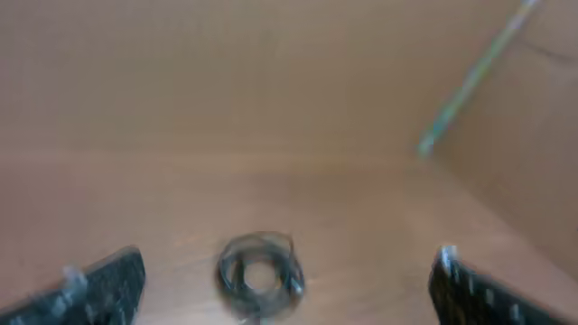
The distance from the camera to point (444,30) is 31 inches.
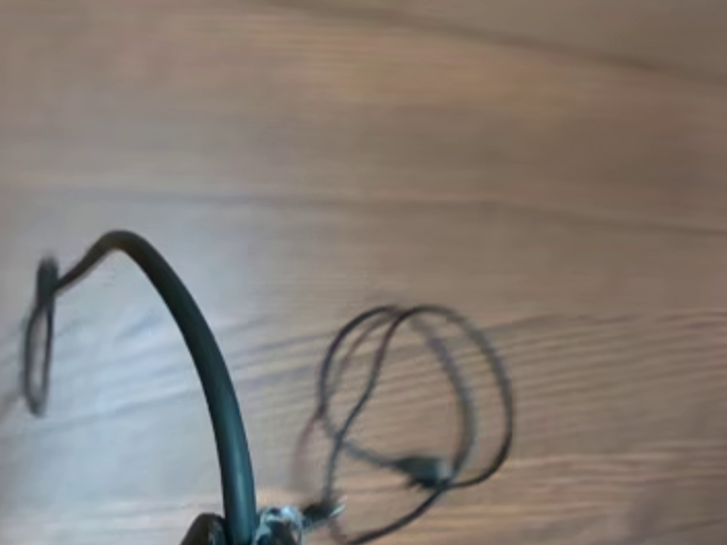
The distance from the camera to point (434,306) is 22 inches.
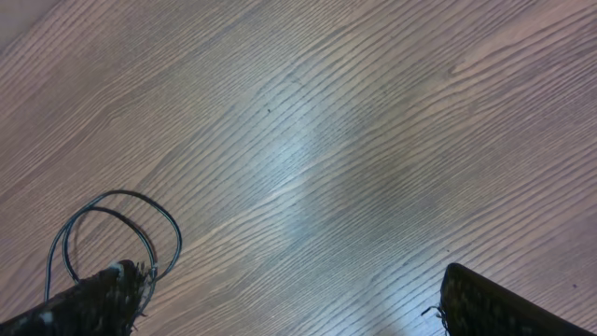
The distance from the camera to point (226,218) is 16 inches.
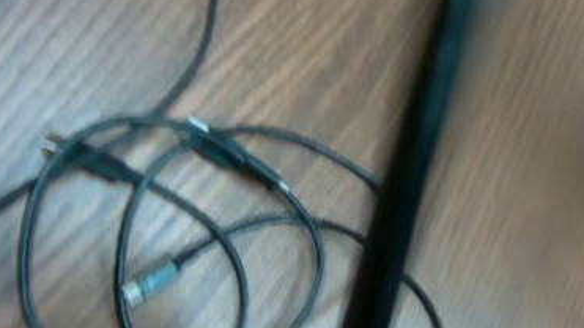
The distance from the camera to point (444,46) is 15 inches.
